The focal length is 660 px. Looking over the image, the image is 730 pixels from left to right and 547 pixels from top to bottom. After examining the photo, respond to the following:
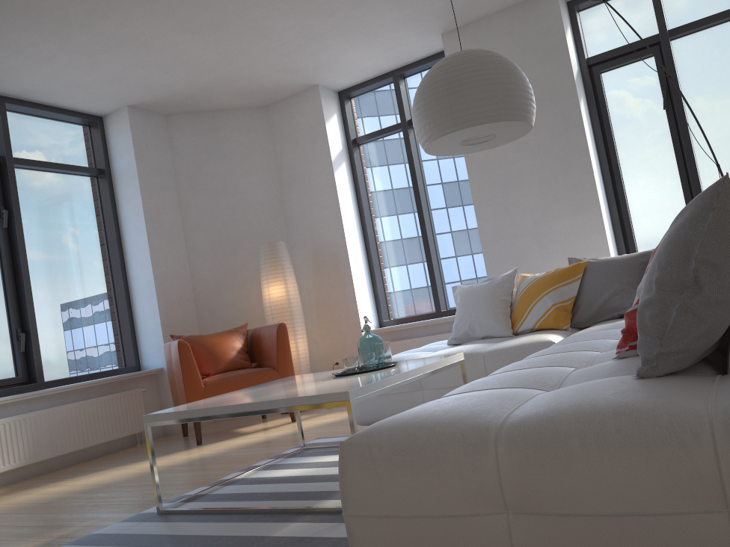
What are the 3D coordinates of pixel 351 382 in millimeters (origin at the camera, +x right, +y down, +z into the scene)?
(-54, 446, 2715)

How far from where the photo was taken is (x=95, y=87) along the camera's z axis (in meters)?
5.53

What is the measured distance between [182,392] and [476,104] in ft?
10.3

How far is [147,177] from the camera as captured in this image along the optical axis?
609 cm

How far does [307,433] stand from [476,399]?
3.05 m

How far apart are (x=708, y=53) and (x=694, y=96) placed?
1.07 feet

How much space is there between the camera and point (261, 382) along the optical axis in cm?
513

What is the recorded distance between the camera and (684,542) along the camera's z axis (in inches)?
47.4

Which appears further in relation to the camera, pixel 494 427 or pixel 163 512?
pixel 163 512

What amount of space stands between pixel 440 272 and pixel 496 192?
108cm

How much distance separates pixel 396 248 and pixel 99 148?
2.94 meters

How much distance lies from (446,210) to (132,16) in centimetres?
313

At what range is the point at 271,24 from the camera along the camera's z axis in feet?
16.3

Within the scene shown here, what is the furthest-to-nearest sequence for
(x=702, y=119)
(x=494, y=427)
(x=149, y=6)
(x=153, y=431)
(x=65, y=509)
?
(x=153, y=431), (x=702, y=119), (x=149, y=6), (x=65, y=509), (x=494, y=427)

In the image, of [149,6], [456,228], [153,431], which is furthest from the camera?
[456,228]

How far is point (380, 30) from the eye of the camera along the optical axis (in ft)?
17.8

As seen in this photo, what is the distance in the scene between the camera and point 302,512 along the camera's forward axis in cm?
249

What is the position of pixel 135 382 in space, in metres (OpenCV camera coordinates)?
(-1.98, 0.94, 5.73)

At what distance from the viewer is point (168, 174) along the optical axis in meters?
6.33

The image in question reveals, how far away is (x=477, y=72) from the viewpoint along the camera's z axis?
3.00 meters

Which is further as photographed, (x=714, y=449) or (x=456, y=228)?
(x=456, y=228)

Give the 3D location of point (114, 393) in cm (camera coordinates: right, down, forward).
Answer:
(-209, 100, 553)

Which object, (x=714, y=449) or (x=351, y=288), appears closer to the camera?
(x=714, y=449)
